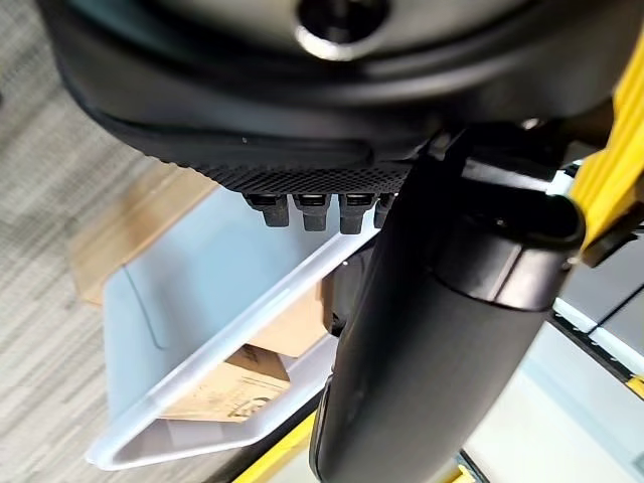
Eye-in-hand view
| camera-to-point at 169,377 distance (mm) | 348 |
| closer to viewer the point at 199,444 vs the point at 311,258 | point at 311,258 |
| Euclidean the point at 87,179–the point at 311,258 (mm) | 535 |
| viewer distance to the point at 87,179 (mm) | 595 |
| camera range to the point at 72,392 (mm) | 944 |
| line length the point at 313,312 to the point at 72,392 (mm) | 898 |
